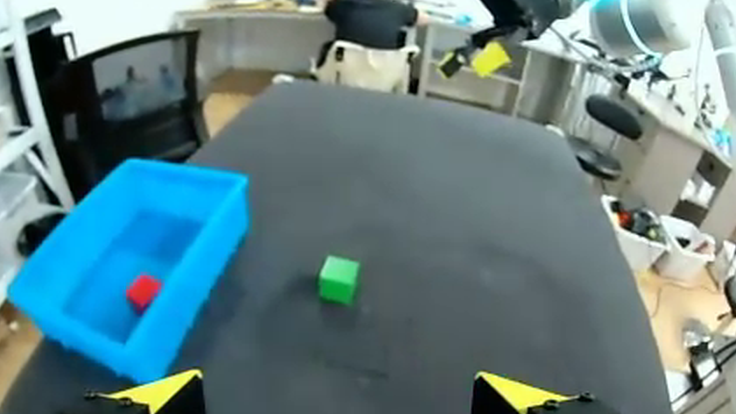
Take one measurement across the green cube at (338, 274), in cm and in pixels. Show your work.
Real span ≈ 4.3 cm
Edge pixels: (335, 303), (341, 258)
Span in the image = sqrt((341 - 335)^2 + (303 - 258)^2) = 45 px
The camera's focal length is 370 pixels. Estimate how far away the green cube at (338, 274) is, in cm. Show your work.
Distance = focal length * real span / span in the image = 370 * 4.3 / 45 = 35.4 cm
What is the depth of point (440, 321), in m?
0.34
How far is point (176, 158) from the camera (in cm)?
117.3
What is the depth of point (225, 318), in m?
0.33
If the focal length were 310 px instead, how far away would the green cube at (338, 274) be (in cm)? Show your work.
Distance = focal length * real span / span in the image = 310 * 4.3 / 45 = 29.6 cm
